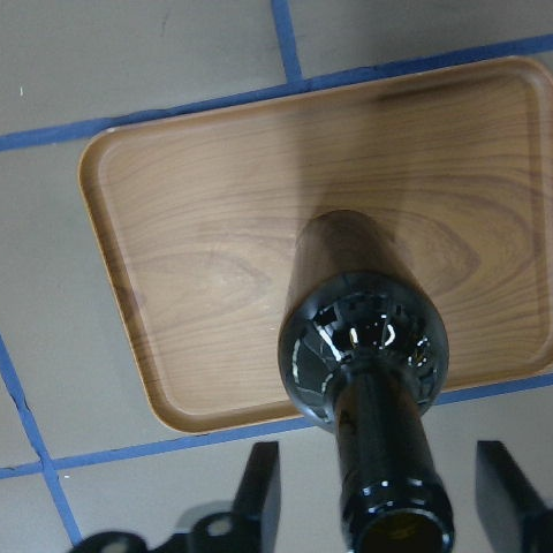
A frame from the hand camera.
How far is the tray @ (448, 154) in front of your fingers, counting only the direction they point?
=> 0.203 metres.
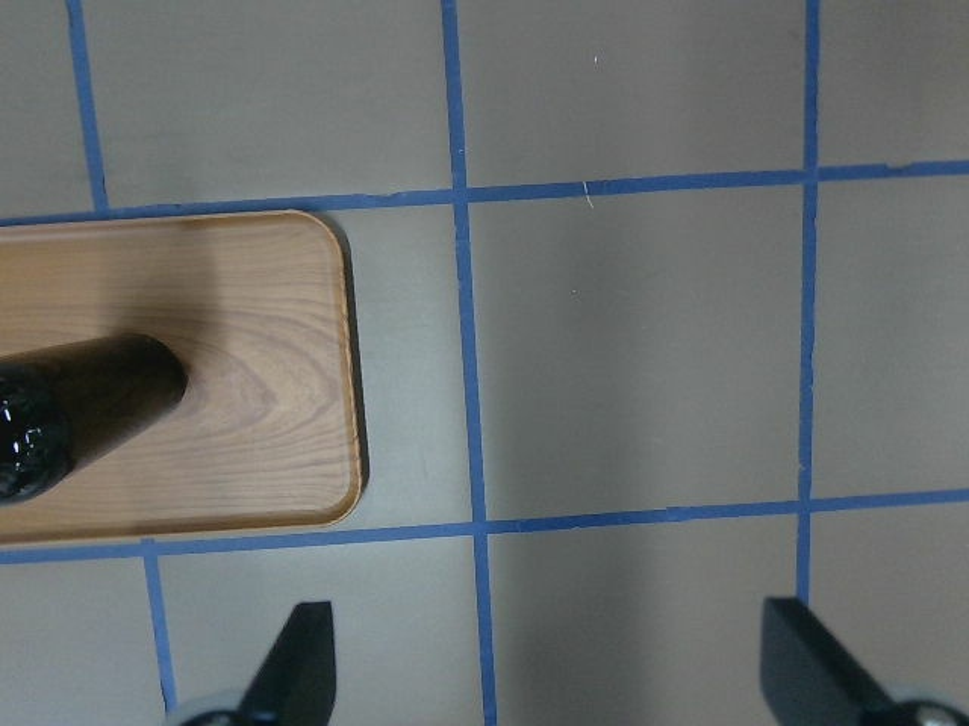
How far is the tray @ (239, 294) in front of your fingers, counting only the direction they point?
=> 0.333 metres.
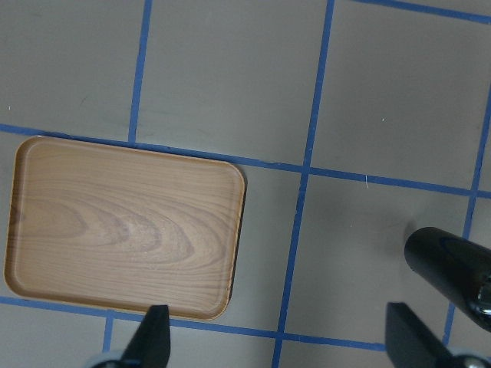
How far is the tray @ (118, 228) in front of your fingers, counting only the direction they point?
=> 0.331 metres.
